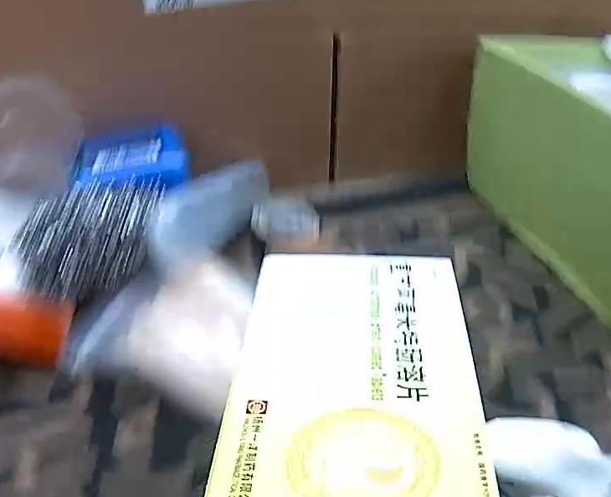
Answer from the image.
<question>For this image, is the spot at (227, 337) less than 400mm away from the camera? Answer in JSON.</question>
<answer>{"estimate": true}</answer>
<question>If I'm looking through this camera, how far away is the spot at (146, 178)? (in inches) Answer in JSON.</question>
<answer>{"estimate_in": 10.7}</answer>
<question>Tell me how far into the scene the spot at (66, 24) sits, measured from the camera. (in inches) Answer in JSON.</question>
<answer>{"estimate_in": 10.9}</answer>
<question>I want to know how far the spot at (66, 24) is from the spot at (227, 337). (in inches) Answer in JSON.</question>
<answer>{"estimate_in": 7.0}</answer>
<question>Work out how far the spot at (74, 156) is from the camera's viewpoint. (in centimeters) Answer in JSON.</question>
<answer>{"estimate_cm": 29.3}</answer>
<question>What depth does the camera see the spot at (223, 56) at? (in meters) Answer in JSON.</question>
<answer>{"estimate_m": 0.311}</answer>
